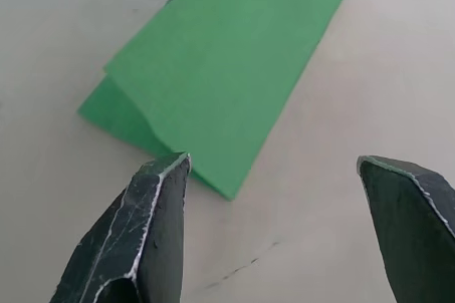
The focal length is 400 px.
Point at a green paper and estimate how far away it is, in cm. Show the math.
Pixel: (201, 85)
Endpoints: (157, 14), (292, 87)
Size in pixels = sqrt((292 - 157)^2 + (87 - 14)^2) = 153 px
Actual size: about 6.7 cm
Distance = focal length * actual size / size in pixels = 400 * 6.7 / 153 = 17.5 cm
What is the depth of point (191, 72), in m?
0.162
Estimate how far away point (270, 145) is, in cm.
16.4
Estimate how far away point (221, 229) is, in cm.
14.3
